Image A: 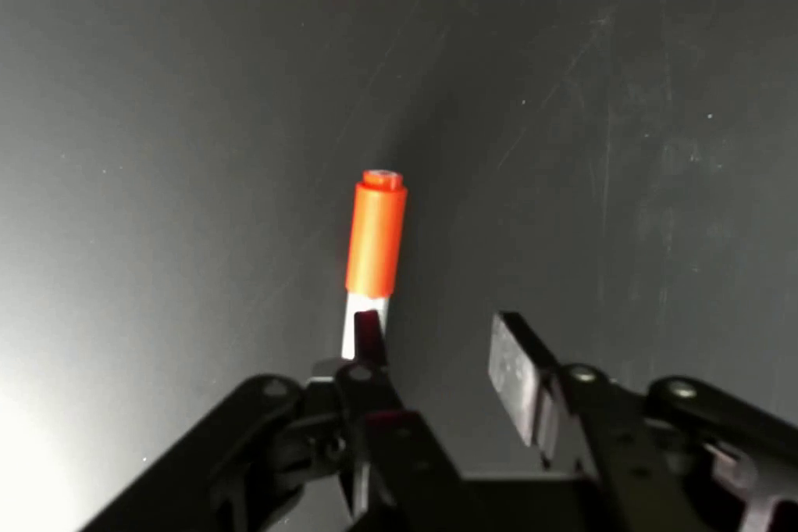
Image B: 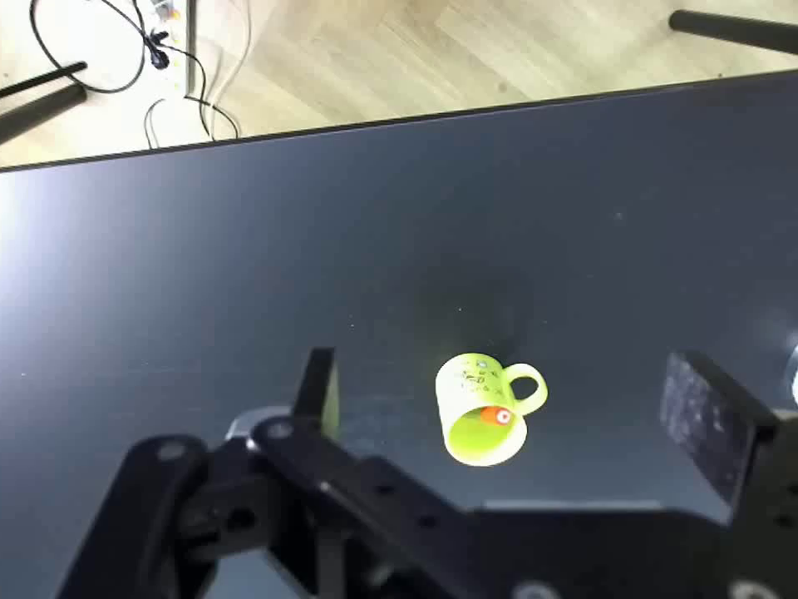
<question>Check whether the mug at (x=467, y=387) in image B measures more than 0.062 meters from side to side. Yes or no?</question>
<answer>Yes.</answer>
